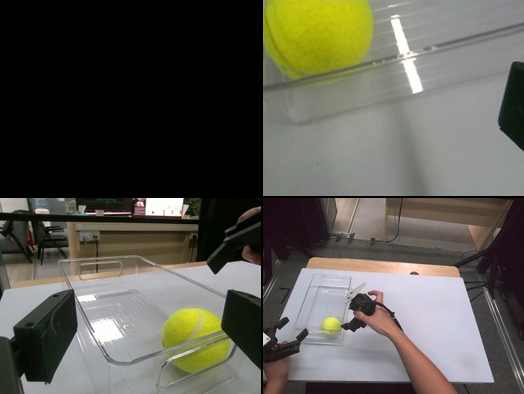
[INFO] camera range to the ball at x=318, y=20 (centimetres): 13.2
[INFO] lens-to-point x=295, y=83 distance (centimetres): 11.1
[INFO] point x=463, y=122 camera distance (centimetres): 19.3
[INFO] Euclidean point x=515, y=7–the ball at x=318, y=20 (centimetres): 16.1
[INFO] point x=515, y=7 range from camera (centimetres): 22.5
